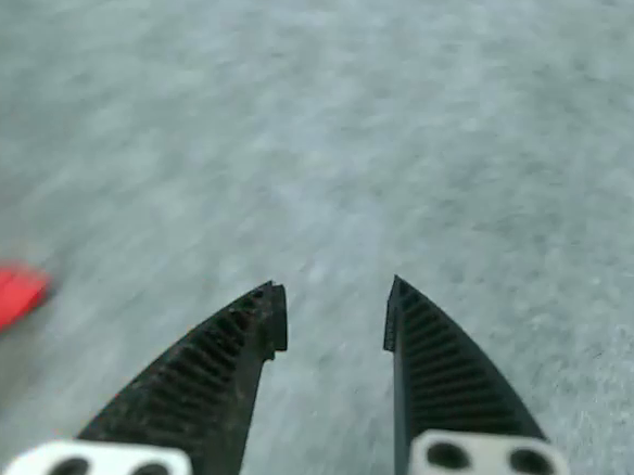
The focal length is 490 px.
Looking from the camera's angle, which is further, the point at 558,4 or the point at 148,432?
the point at 558,4

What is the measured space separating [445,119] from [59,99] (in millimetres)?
169

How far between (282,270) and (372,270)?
4.3 cm

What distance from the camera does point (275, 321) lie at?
0.13 metres

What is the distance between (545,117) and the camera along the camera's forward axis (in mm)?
240

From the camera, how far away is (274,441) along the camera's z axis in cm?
23.7

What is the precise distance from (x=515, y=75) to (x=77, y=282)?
22.1 centimetres

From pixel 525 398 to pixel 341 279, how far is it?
11.7cm

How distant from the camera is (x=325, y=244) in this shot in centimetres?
23.0

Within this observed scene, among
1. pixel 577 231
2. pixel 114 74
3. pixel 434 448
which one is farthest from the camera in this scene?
pixel 577 231

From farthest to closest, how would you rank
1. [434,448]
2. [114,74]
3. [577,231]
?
1. [577,231]
2. [114,74]
3. [434,448]

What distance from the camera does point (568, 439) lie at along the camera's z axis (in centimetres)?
26.4

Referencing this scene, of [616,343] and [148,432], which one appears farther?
[616,343]

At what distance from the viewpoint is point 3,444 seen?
217 millimetres

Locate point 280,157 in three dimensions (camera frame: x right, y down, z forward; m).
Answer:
(-0.016, -0.036, 0.221)

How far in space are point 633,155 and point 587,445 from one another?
155 millimetres

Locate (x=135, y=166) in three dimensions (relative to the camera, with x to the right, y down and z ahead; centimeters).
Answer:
(-7.8, -3.1, 21.2)

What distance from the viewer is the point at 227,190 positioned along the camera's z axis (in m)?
0.22

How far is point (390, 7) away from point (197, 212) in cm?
12.6

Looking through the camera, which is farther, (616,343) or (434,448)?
(616,343)

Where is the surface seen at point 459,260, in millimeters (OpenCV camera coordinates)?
(70, 11, 241)

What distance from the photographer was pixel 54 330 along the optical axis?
21.5 centimetres

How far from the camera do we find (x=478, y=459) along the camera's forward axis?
0.07 metres
